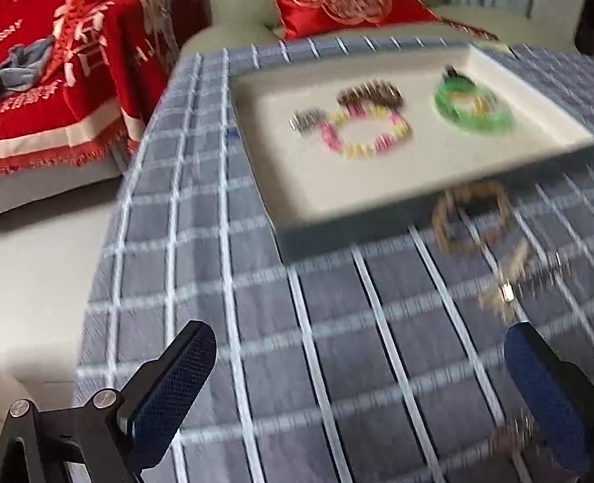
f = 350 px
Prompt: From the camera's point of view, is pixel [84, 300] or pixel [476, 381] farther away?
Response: pixel [84, 300]

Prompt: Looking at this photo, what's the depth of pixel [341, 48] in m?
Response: 0.416

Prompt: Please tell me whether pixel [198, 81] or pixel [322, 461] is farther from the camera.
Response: pixel [198, 81]

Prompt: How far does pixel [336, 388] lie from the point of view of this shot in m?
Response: 0.159

